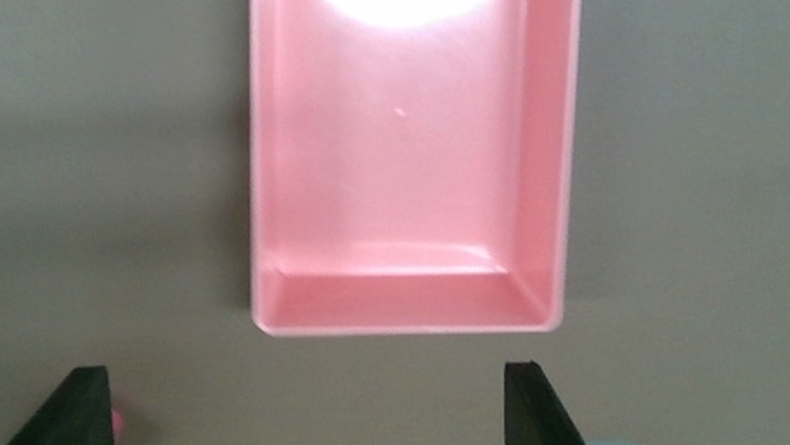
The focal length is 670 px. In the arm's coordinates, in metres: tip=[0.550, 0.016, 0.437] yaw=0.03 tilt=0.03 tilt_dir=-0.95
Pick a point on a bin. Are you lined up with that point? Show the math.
Bin: pixel (556, 109)
Going straight down, the gripper lands at: (325, 125)
Gap right in the image: about 0.186 m
Gap up in the image: about 0.019 m
Image right, in the arm's axes = (cos(yaw), sin(yaw)) = (cos(0.03), sin(0.03)) = (1.000, 0.030)
Image up, in the arm's axes = (-sin(yaw), cos(yaw)) = (-0.030, 1.000)
Move = gap right * image right + gap up * image up = 0.186 * (1.000, 0.030) + 0.019 * (-0.030, 1.000) = (0.185, 0.025) m
New position = tip + move = (0.550, 0.016) + (0.185, 0.025) = (0.735, 0.041) m
Distance to move = sqrt(0.185^2 + 0.025^2) = 0.187 m
Lined up (within 0.02 m)? 0.187 >= 0.02, so no
